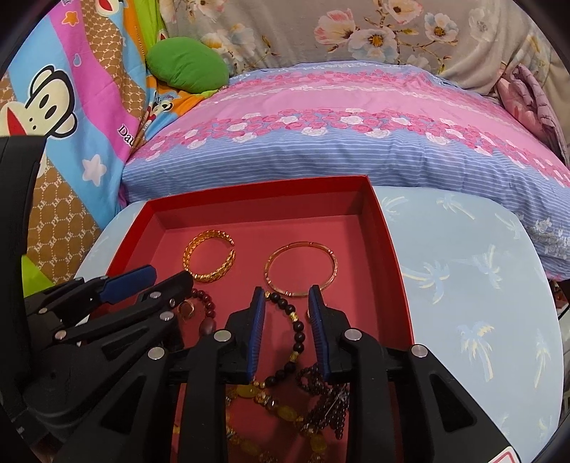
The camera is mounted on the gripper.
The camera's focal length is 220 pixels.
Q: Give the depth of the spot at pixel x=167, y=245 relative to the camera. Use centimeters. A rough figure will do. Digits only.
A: 23
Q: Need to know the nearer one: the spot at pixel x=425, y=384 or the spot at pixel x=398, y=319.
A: spot at pixel x=425, y=384
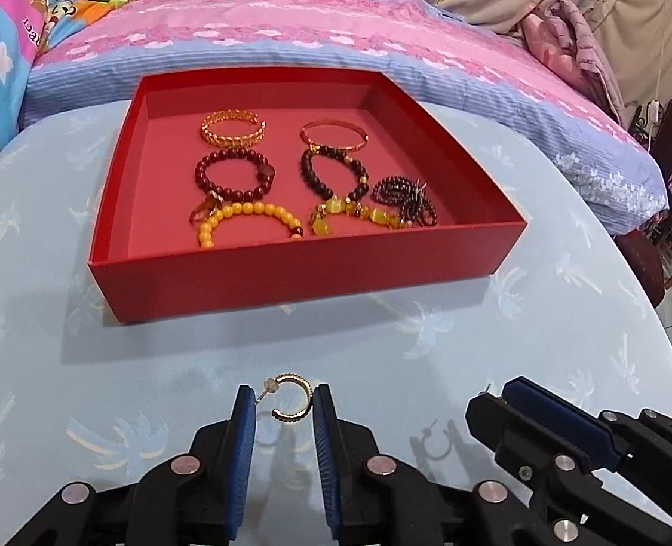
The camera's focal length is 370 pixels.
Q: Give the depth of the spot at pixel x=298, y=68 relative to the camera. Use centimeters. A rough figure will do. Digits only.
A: 32
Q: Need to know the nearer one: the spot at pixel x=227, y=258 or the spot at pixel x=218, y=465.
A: spot at pixel x=218, y=465
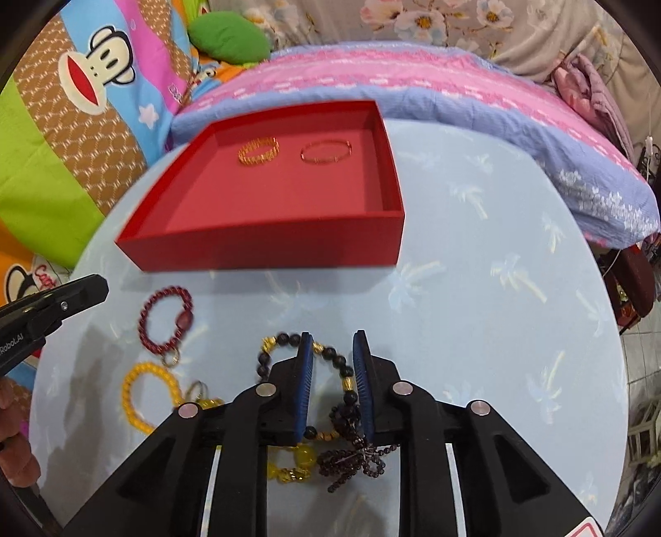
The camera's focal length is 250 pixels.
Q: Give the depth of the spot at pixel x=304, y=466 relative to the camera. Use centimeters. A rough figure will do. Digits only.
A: 11
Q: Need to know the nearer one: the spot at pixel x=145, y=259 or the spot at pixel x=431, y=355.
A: spot at pixel x=431, y=355
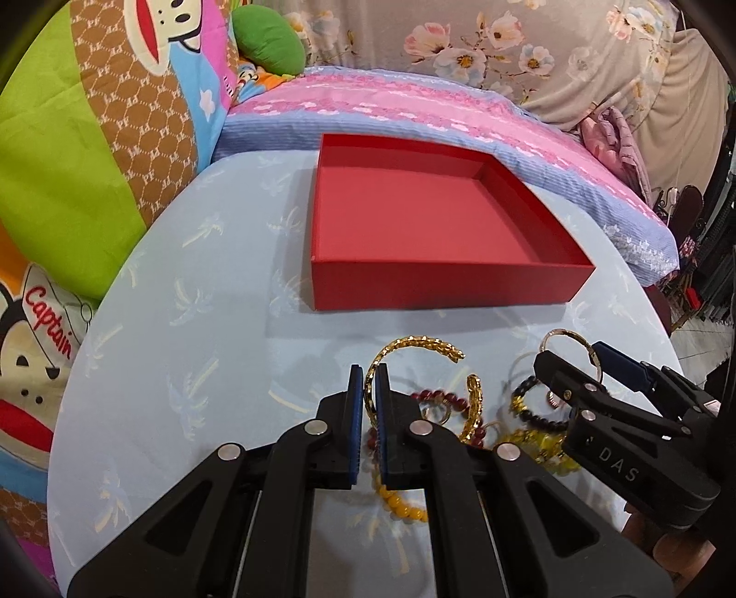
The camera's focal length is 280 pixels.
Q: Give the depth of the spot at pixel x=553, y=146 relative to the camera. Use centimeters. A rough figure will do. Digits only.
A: 60
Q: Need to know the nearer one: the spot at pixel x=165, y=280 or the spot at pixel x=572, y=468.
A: spot at pixel x=572, y=468
